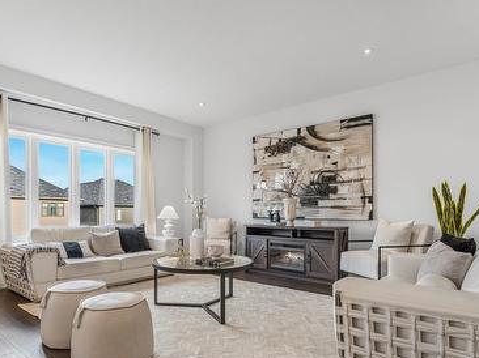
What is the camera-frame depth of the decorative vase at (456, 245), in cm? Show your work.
Opposite edges: (439, 239), (476, 247)
True size across the view ~ 30.7 cm
Size in pixels = sqrt((476 - 439)**2 + (247 - 239)**2) = 38 px
Focal length ~ 300 px
Distance = focal length * true size / size in pixels = 300 * 30.7 / 38 = 242.4 cm
